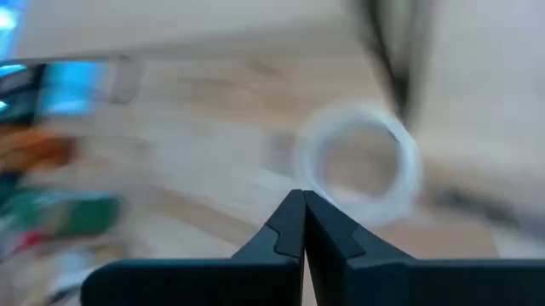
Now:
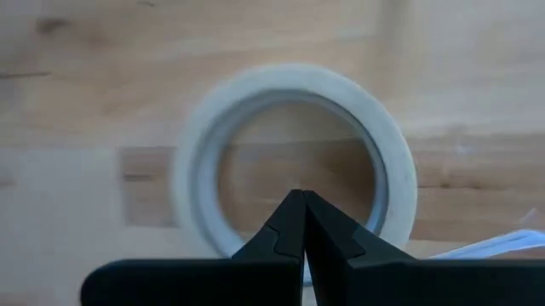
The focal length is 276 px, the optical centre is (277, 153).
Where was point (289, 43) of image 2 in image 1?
[367, 95]
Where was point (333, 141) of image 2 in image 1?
[377, 145]
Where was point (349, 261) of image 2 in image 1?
on the gripper
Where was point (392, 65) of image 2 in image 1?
[416, 114]
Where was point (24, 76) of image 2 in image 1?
[228, 86]
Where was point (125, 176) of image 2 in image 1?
[264, 144]
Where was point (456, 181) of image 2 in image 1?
[438, 177]
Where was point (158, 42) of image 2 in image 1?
[301, 82]
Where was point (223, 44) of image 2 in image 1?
[333, 89]
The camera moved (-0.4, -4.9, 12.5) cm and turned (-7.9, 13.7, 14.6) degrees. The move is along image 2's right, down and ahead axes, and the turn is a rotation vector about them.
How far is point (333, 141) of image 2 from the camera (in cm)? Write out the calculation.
In image 1: (377, 145)
Lens distortion: small
Corrected for the turn = (377, 145) rotated by (7.9, -13.7, -14.6) degrees = (299, 92)
Shift in y = 92 - 141 = -49 px
Pixels from centre = 92 - 153 = -61 px
Depth = (focal length · move down - pixels from centre · move ahead) / shift = (276 · (-4.9) - (-61) · 12.5) / (-49) = (-1352.4 - (-762.5)) / (-49) = -589.9 / (-49) = 12.0 cm
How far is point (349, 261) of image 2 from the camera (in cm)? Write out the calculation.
In image 1: it moves with the camera, so can't triangulate
Estimated depth ≈ 5.7 cm
